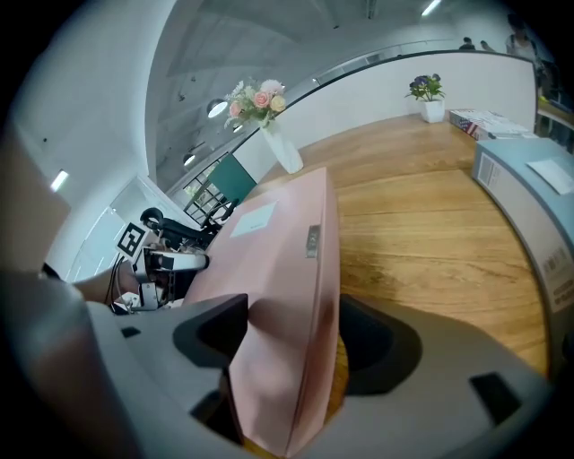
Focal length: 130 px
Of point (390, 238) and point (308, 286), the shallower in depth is point (308, 286).
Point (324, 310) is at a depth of 3.1 inches.
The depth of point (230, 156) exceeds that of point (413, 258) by 31.1 inches.
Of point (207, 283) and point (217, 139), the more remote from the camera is point (217, 139).
